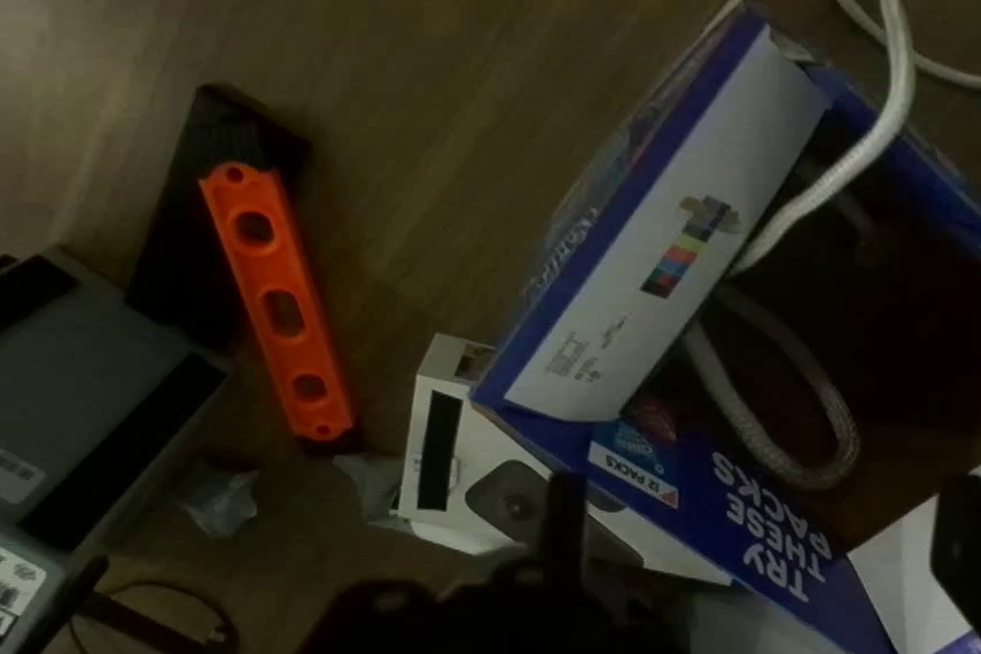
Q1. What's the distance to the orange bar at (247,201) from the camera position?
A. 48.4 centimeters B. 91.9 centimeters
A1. A

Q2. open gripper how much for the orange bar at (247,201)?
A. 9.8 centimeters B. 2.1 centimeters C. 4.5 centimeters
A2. C

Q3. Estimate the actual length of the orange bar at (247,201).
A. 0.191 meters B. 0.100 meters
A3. A

